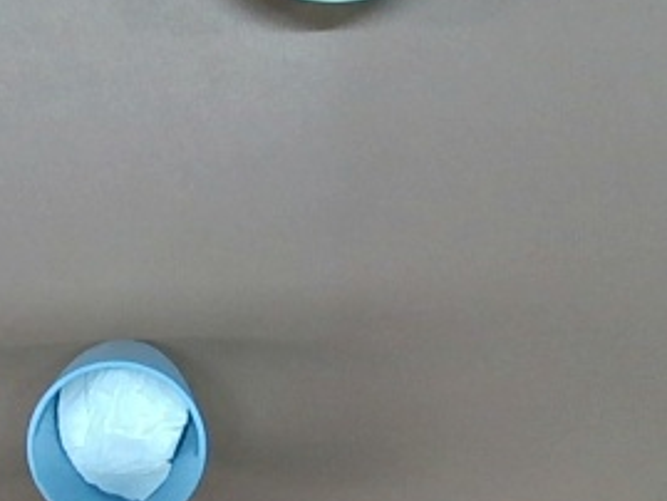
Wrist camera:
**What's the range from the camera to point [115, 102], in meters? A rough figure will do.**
0.49m

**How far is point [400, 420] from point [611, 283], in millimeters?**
135mm

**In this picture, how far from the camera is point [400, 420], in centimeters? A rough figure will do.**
54cm

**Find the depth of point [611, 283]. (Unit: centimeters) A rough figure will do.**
55cm

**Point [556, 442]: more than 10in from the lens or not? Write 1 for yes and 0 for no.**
1

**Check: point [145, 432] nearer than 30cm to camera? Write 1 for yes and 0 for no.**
0

